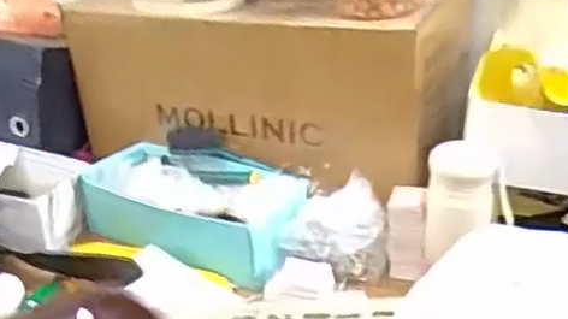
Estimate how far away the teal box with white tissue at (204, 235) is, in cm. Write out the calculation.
Opposite edges: (78, 178), (284, 254)
Real size: about 29.3 cm
Size in the image = sqrt((284 - 78)^2 + (254 - 178)^2) = 220 px
Focal length: about 750 px
Distance = focal length * real size / size in the image = 750 * 29.3 / 220 = 99.9 cm
